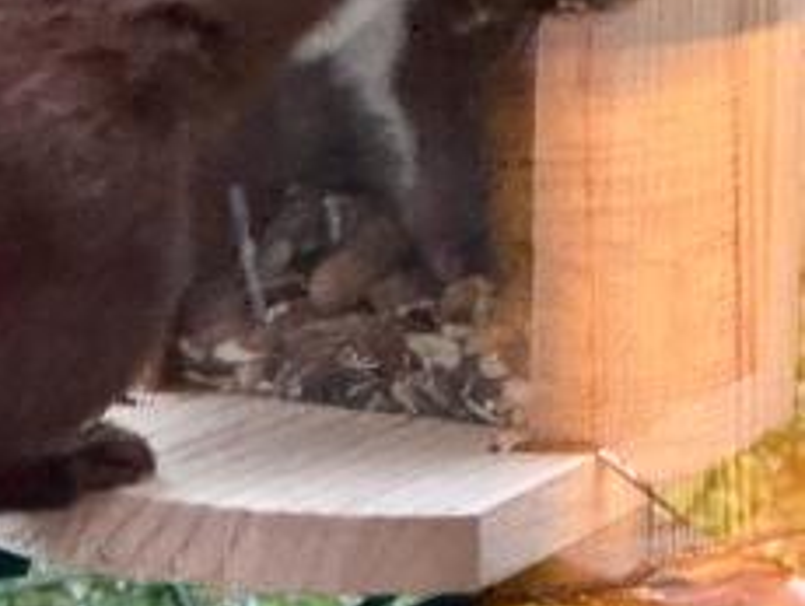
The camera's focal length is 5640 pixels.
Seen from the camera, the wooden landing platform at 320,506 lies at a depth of 1.35 meters.
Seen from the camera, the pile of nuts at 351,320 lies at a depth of 1.46 meters.
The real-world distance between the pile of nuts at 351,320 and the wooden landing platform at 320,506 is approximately 0.12 meters.
